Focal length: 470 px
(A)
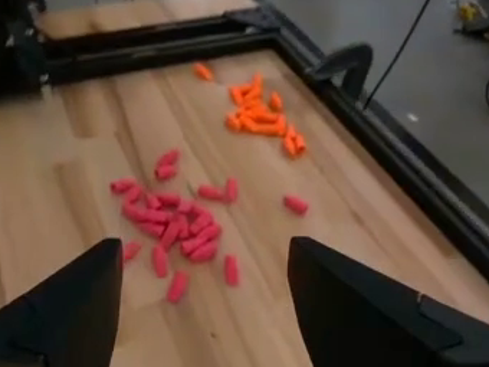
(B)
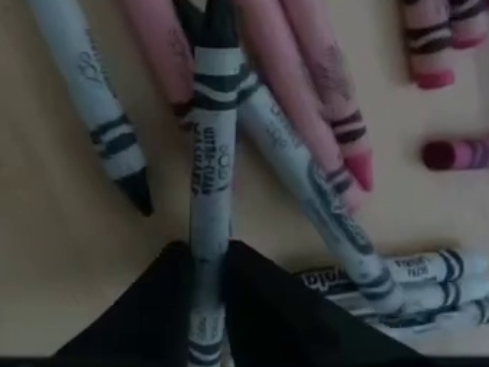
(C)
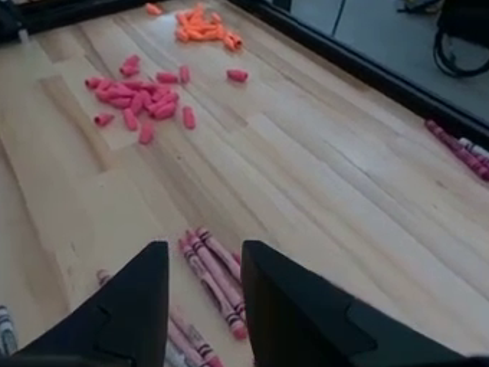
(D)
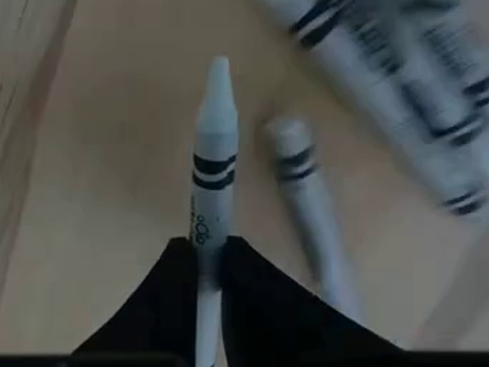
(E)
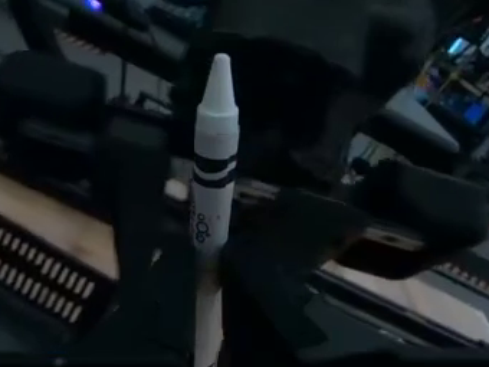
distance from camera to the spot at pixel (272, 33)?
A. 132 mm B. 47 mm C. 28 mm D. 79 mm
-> A
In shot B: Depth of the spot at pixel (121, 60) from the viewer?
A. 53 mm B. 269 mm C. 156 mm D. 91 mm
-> D
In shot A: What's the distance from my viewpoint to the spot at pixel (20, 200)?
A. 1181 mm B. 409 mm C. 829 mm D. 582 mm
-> B
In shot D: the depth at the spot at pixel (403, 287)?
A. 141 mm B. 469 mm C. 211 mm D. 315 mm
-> A
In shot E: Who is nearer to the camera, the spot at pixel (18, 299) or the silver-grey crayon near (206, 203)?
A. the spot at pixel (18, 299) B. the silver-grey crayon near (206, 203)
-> B
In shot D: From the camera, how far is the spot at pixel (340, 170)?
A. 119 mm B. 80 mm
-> A
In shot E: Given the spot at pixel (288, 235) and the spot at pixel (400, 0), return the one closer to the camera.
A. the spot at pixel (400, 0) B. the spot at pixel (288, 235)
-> A
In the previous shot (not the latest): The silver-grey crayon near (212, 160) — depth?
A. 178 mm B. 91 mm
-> B
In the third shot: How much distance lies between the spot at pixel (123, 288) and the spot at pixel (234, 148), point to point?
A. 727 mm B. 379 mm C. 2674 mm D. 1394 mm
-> B
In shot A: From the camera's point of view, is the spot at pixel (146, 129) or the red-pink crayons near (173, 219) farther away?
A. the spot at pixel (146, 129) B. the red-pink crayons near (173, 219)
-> A
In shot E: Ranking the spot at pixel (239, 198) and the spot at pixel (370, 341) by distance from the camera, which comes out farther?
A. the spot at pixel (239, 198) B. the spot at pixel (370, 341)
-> A
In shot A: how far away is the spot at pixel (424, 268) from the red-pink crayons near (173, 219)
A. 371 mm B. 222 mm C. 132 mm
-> B
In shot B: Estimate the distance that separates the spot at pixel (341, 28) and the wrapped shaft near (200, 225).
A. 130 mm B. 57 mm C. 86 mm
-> B
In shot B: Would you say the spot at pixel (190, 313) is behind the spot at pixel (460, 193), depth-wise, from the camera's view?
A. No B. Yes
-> A
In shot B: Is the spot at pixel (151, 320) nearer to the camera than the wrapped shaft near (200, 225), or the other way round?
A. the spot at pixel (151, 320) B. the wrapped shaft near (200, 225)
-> A
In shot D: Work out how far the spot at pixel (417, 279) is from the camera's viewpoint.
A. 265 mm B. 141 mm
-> B
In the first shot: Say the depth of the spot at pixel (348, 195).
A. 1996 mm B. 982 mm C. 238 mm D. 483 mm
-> D
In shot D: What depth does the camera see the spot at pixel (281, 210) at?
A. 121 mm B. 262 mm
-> A
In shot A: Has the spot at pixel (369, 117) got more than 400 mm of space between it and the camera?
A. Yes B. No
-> A
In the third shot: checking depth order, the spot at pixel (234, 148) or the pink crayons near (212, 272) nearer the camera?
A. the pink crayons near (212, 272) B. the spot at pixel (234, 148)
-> A
